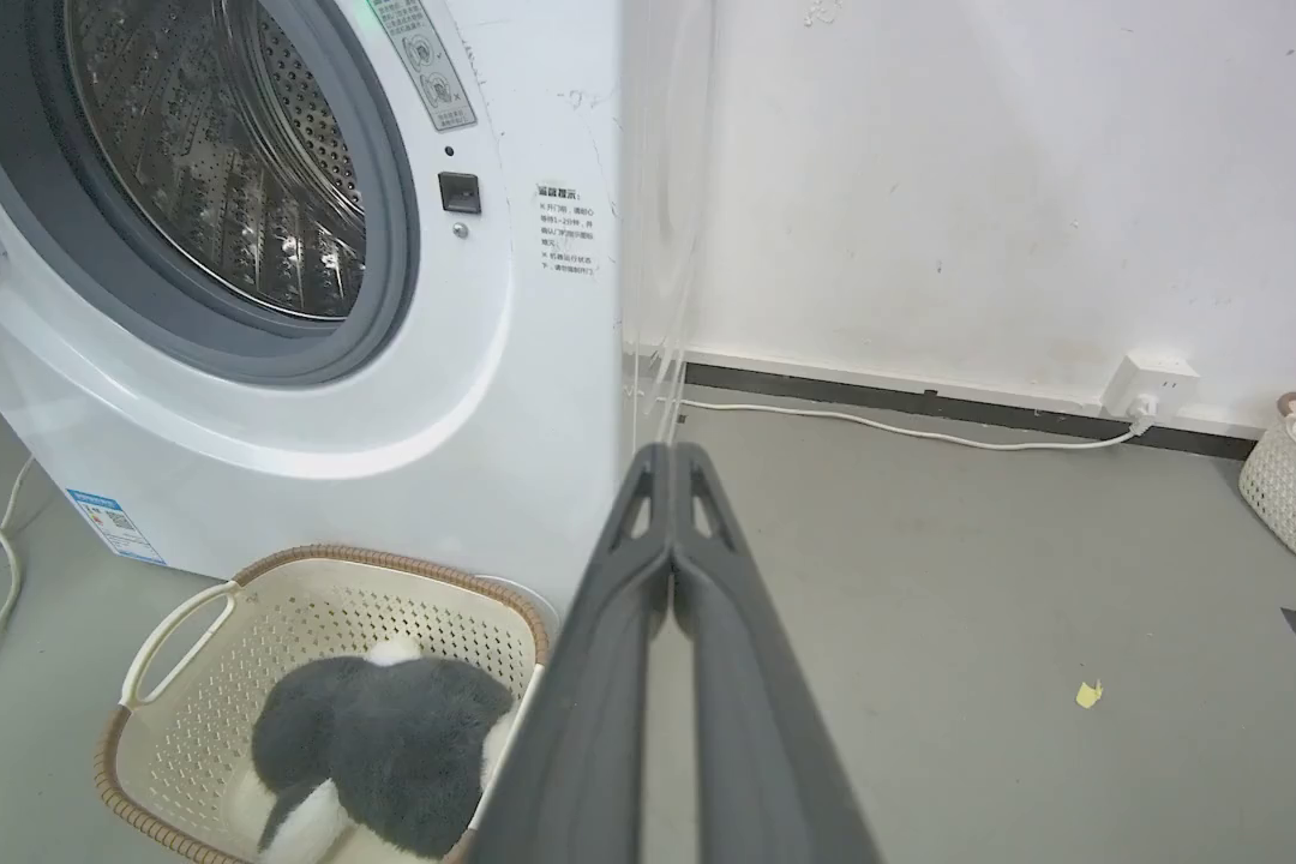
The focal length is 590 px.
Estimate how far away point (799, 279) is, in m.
0.858
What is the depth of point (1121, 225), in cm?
74.5
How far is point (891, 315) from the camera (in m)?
0.866
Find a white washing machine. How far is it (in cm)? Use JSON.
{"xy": [305, 220], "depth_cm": 58.6}
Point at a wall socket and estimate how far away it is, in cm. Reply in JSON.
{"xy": [1158, 376], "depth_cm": 82.2}
